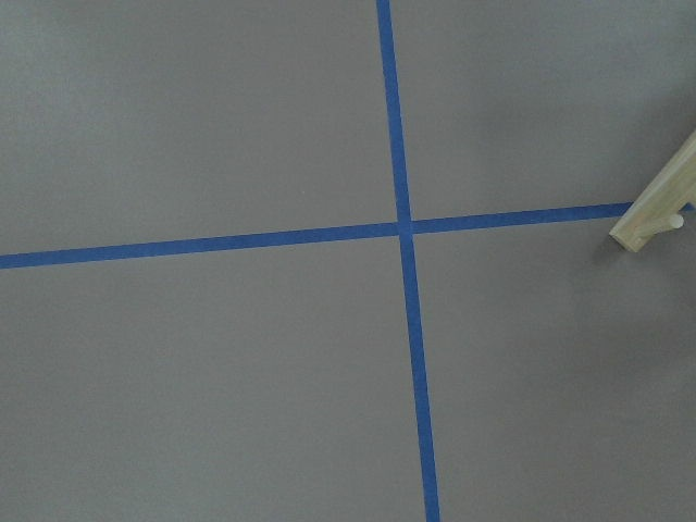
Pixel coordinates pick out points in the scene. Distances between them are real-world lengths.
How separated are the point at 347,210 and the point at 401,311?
8.3 centimetres

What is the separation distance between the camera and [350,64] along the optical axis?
37.3 cm

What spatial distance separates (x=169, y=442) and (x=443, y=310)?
0.214 meters

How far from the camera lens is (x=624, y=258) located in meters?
0.365

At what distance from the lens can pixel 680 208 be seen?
0.359 metres

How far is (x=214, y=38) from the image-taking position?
1.225ft

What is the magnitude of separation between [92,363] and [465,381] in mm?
265

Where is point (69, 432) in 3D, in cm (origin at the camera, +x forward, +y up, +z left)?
(35.5, -11.9, 19.7)

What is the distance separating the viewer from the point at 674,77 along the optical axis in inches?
14.73

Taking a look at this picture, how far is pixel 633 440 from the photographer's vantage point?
357mm

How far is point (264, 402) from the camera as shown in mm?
357

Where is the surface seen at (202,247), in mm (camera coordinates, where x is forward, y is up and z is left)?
(364, 12, 105)

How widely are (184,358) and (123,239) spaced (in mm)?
96

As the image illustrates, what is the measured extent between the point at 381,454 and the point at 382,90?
262mm

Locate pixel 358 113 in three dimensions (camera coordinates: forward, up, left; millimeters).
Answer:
(371, 110, -7)

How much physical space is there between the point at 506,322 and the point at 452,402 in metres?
0.069

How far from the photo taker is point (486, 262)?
36.5 cm

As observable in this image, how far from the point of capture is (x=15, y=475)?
0.353 m
